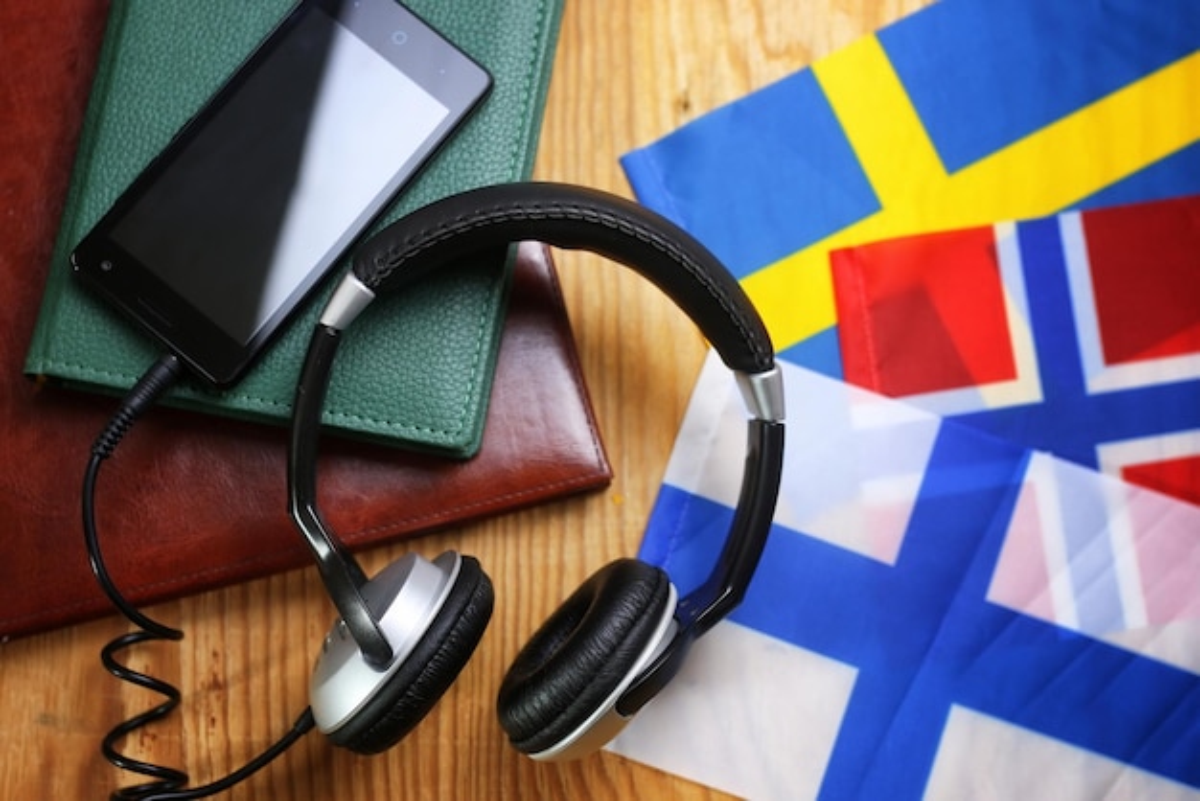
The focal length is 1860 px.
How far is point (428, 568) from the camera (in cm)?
58.7
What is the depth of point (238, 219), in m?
0.64
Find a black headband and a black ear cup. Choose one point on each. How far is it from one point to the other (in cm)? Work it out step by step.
Black headband: pixel (600, 238), depth: about 59.4 cm
Black ear cup: pixel (424, 667), depth: about 57.6 cm
Offset in the image plane: about 14.5 cm
Depth offset = 59.4 - 57.6 = 1.8 cm
Straight-line distance = sqrt(offset in the image plane^2 + depth offset^2) = sqrt(14.5^2 + 1.8^2) = 14.6 cm
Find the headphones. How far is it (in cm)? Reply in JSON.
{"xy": [449, 587], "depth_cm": 58.1}
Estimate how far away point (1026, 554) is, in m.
0.68
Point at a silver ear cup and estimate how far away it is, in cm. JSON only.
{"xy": [418, 646], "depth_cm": 57.5}
